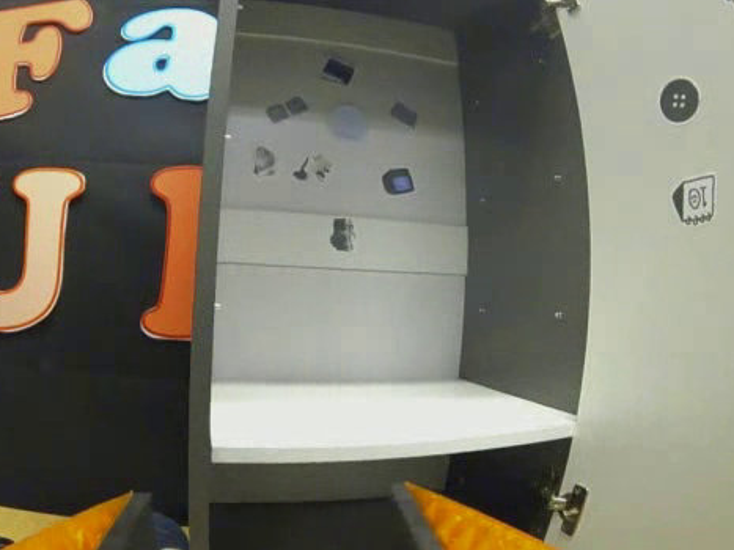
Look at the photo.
How far do you reckon the cabinet at 360,327 is from point 260,436? No need to be exact. Spell it out. -> thirty-one centimetres
Report the point-to-point distance between point 223,43 and point 230,480. No need to be exact. Spell it out. -> fifty-eight centimetres
between the cabinet at 360,327 and point 565,36 which is further from camera -> the cabinet at 360,327
camera to point 271,401 distance pls
No need to be exact. Spell it out. -> fifty centimetres
depth of point 223,43
No need to be exact. Spell it out. -> thirty-three centimetres
What's the range from the camera to point 230,480? No need to be exact. Spell it out. -> fifty-nine centimetres
How far into the scene is point 365,395, counting from the camera? No need to be exact. Spell it out. -> fifty-six centimetres
Give me the range from the camera to point 360,318. No need to be exact. Spell it out. -> sixty-six centimetres
